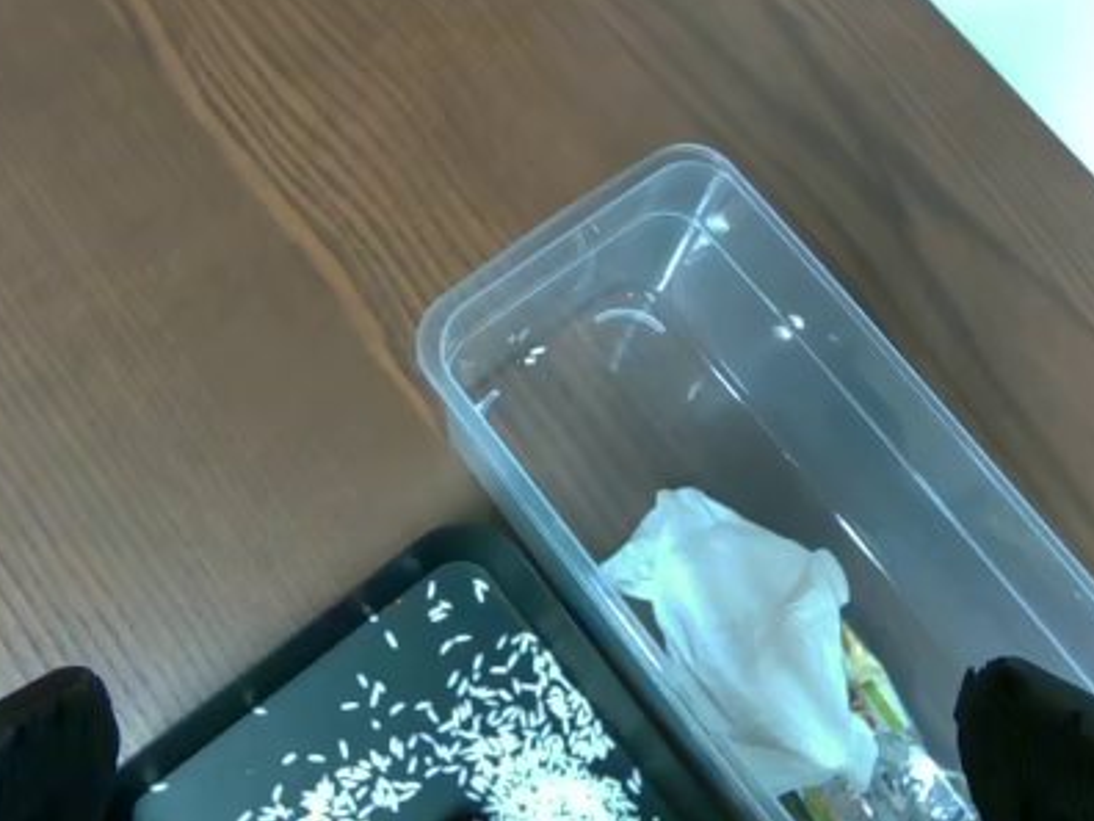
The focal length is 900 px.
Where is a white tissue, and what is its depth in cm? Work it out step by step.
Position in the image: (744, 590)
Endpoints: (673, 490), (858, 788)
Size in pixels = √((858 - 673)² + (788 - 490)²) = 351 px
Physical size ≈ 13.1 cm
Depth = focal length · physical size / size in pixels = 900 · 13.1 / 351 = 33.6 cm
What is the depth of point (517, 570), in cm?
36.5
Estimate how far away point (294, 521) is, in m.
0.36
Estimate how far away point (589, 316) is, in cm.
40.4
